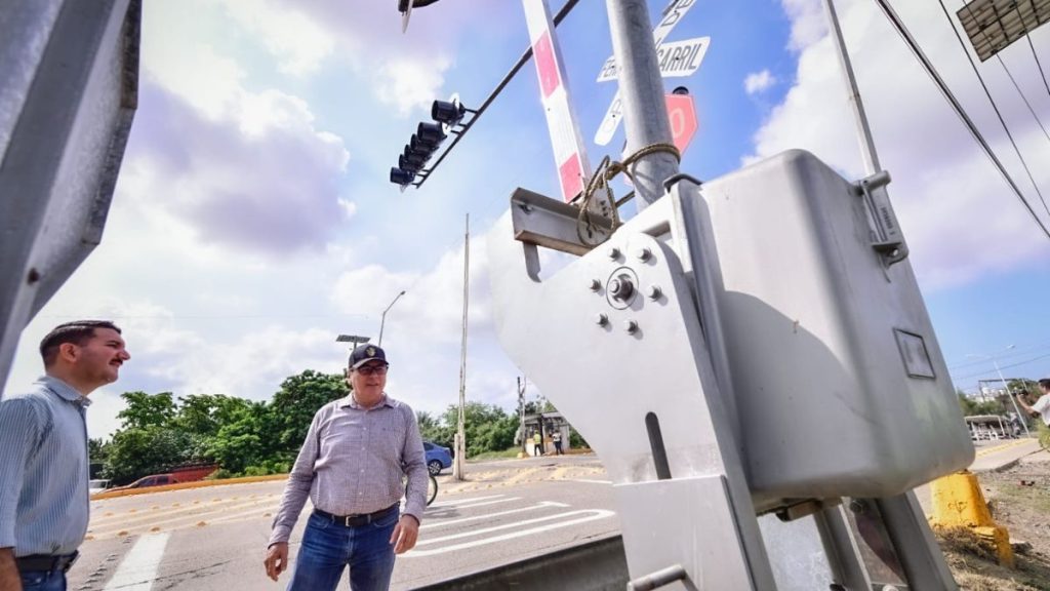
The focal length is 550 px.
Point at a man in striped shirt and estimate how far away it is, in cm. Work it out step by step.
Location: (354, 486)
Opposite edges: (326, 589), (386, 353)
Size in pixels = sqrt((386 - 326)^2 + (589 - 353)^2) = 244 px
Actual size ≈ 114.5 cm
Depth = focal length * actual size / size in pixels = 550 * 114.5 / 244 = 258.1 cm
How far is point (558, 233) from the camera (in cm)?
184.8
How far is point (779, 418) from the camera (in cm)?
146.5
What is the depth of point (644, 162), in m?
1.879
